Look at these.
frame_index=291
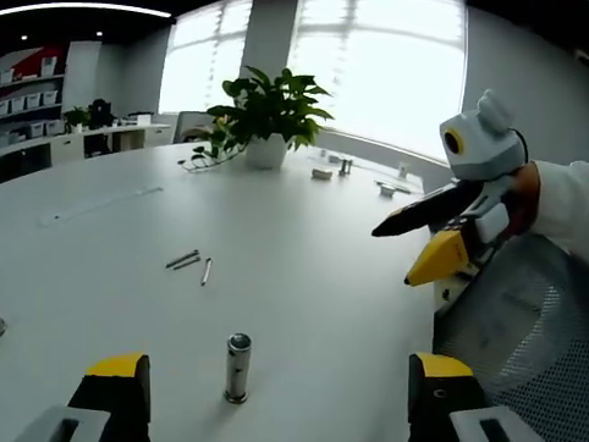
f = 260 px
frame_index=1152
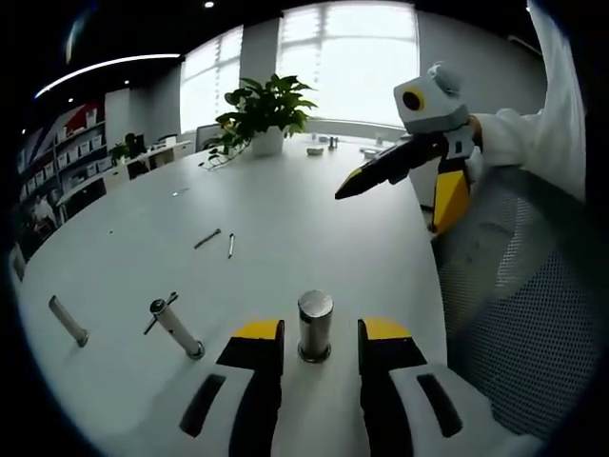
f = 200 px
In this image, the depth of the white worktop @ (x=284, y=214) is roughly 33 centimetres.
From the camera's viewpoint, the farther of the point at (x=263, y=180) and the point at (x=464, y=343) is the point at (x=263, y=180).
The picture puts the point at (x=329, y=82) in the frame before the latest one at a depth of 231 centimetres.
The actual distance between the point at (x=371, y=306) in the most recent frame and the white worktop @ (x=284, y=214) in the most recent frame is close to 21 centimetres.
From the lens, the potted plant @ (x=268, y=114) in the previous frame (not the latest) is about 78 centimetres away.
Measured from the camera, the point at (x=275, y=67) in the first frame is 245 centimetres away.
